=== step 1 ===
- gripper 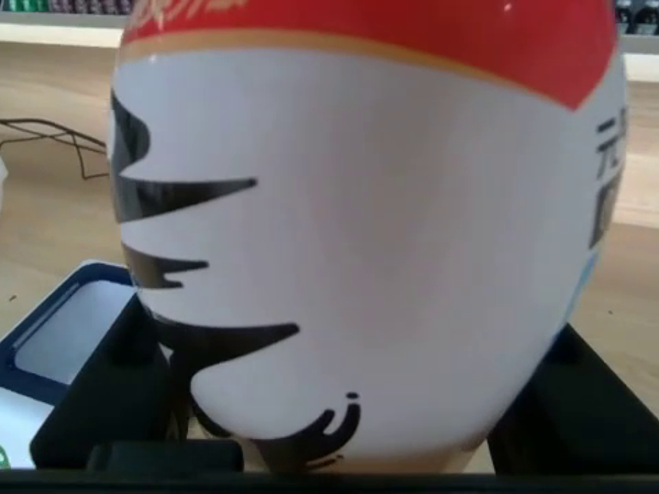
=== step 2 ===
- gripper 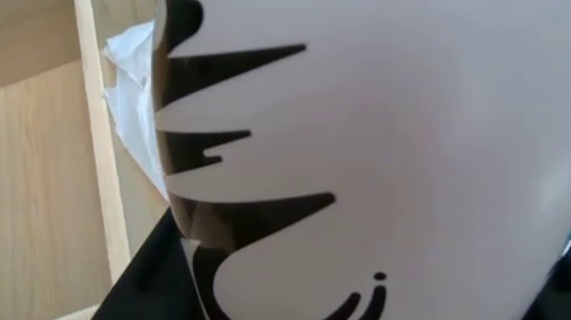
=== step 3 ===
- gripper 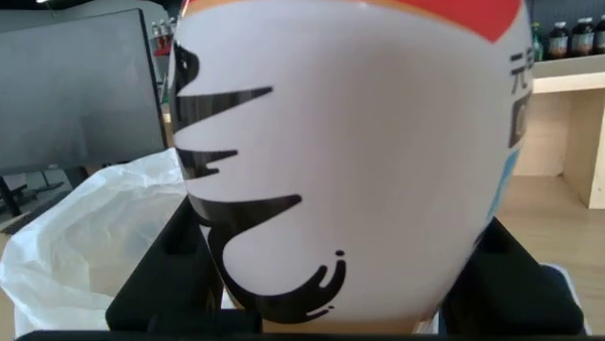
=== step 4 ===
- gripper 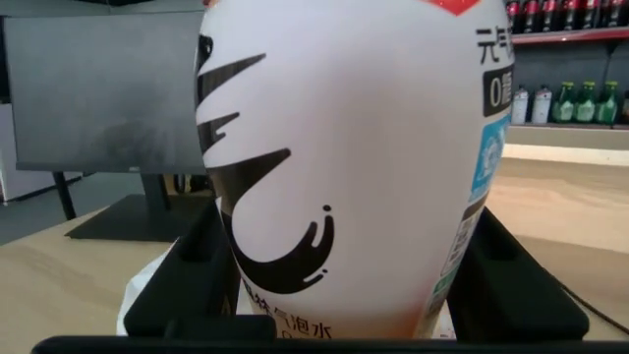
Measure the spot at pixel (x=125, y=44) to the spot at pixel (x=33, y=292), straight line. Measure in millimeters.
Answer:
401 millimeters.
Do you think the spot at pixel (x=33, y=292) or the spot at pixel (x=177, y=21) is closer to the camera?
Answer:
The spot at pixel (x=33, y=292).
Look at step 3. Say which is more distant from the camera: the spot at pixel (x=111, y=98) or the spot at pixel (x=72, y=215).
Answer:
The spot at pixel (x=111, y=98).
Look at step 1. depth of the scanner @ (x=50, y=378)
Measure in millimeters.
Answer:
202 millimeters.
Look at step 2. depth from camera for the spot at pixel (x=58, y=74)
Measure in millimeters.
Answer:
1151 millimeters.
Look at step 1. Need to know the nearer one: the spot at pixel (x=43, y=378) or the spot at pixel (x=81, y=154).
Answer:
The spot at pixel (x=43, y=378).
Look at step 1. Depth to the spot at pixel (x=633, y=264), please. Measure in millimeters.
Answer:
406 millimeters.
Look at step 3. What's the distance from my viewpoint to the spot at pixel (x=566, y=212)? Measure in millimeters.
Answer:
420 millimeters.
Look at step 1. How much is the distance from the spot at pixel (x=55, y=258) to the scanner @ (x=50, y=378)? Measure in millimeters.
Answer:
224 millimeters.
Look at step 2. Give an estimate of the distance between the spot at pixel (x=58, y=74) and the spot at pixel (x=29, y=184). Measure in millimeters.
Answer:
291 millimeters.
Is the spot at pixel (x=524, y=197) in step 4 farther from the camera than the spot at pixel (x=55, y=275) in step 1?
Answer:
Yes.
